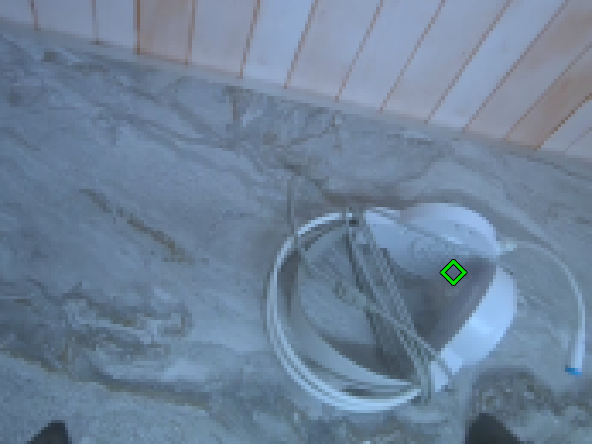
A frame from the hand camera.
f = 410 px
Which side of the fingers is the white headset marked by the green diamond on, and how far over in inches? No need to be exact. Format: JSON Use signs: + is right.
{"right_in": 8}
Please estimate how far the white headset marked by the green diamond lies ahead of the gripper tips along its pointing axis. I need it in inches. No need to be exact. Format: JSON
{"result_in": 11}
